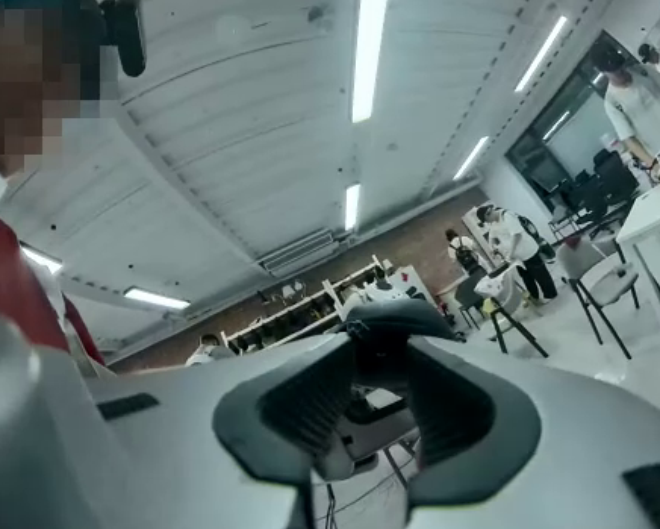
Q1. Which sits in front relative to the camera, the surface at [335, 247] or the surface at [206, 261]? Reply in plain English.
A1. The surface at [206, 261] is closest.

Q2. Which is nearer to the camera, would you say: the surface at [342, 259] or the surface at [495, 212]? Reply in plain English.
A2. I'd say the surface at [495, 212].

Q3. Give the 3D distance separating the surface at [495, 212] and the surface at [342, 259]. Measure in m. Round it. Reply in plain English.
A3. It's about 3.0 metres.

